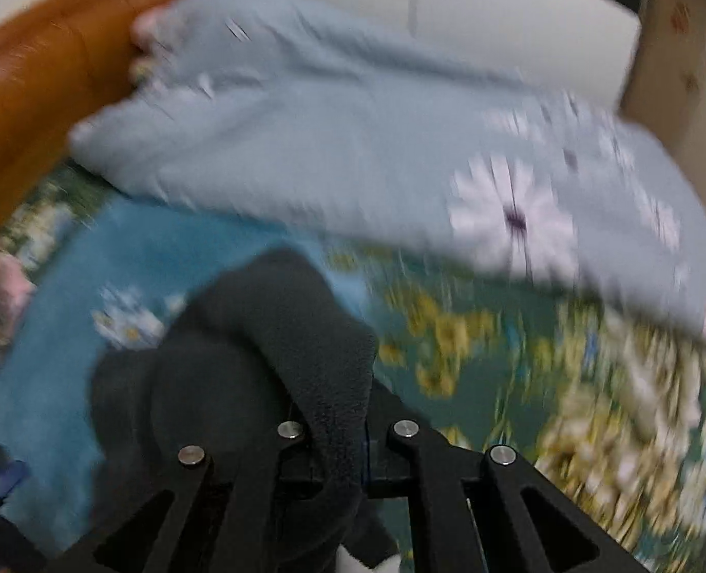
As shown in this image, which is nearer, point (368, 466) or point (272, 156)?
point (368, 466)

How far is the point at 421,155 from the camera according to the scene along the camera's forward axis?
448mm

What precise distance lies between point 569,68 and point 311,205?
4.519ft

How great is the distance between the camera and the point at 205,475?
2.36 inches

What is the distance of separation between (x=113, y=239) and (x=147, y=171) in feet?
0.441

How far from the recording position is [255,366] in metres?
0.126

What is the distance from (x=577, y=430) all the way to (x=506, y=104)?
749 millimetres

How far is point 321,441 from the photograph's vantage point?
0.258ft

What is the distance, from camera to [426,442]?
0.251 ft

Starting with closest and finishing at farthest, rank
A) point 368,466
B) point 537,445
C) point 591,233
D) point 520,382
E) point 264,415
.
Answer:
point 368,466 → point 264,415 → point 537,445 → point 520,382 → point 591,233

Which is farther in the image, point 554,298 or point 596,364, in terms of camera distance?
point 554,298

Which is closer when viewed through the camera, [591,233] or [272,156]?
[591,233]

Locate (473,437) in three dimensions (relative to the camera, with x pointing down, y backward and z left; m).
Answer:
(0.143, -0.259, -0.116)

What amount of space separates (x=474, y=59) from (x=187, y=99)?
2.556 feet

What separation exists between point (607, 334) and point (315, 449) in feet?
1.377

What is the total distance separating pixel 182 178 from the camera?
440mm

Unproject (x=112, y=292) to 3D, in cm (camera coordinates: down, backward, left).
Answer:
(0.9, -36.4, 35.3)

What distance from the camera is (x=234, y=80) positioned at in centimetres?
61.4

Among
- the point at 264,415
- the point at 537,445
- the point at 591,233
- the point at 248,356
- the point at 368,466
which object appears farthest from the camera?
the point at 591,233

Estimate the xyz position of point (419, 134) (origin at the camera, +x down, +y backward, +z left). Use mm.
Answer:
(-257, -482, -115)

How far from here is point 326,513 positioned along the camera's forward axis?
7.4cm

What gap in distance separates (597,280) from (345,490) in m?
0.411

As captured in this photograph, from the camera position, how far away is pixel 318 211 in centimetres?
40.4
